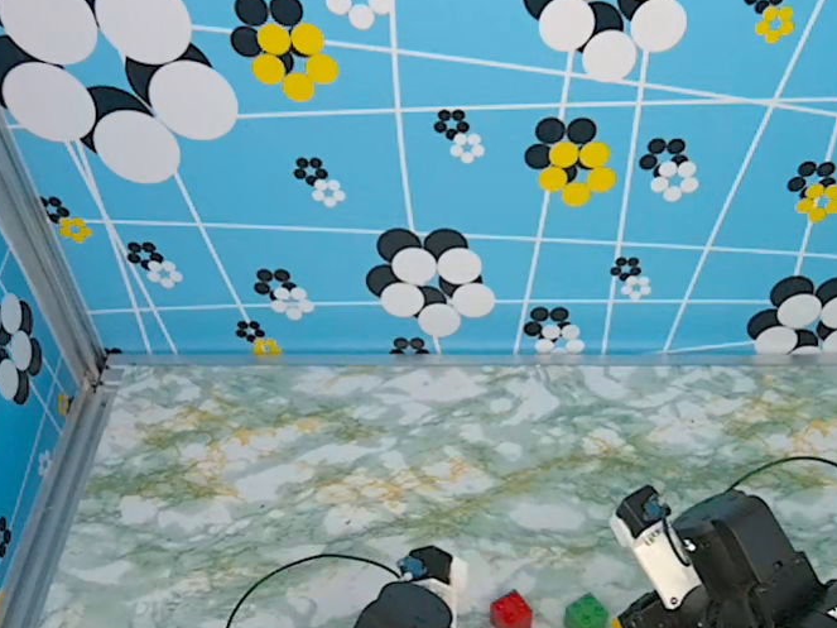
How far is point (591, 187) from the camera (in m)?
1.079
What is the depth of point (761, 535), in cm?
62.9
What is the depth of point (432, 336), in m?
1.254
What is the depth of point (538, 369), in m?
1.219
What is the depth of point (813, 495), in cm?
109.1
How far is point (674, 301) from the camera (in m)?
1.210
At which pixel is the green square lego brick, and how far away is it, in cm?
(586, 615), 95.4 cm
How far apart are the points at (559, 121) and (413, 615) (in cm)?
60.7
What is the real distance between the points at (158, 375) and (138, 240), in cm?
17.8
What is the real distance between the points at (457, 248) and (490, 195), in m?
0.086
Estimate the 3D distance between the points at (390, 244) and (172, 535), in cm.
43.3
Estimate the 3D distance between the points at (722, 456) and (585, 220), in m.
0.330
